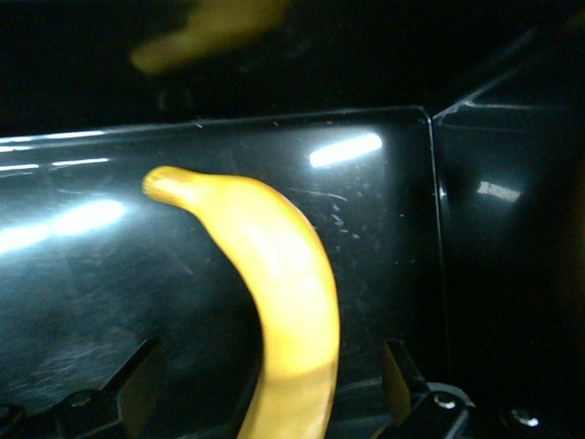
Q: depth from camera for the surface at x=334, y=237
A: 11.4cm
B: 19.1cm
A: B: 19.1cm
Q: depth from camera for the surface at x=338, y=263
A: 19.2cm
B: 40.2cm
A: A: 19.2cm
Q: depth from camera for the surface at x=46, y=210
A: 10.3cm
B: 30.6cm
C: 17.8cm
A: C: 17.8cm
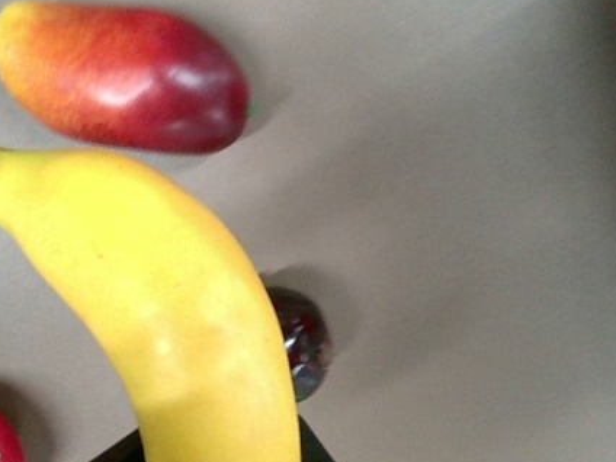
Q: depth from camera for the surface at x=217, y=160
A: 6.8cm
B: 14.3cm
C: 30.2cm
A: C: 30.2cm
Q: depth from camera for the surface at x=448, y=167
A: 54.5cm
B: 94.3cm
C: 18.2cm
D: 31.5cm
A: D: 31.5cm
Q: depth from camera for the surface at x=115, y=320
A: 6.5cm
B: 10.9cm
A: B: 10.9cm
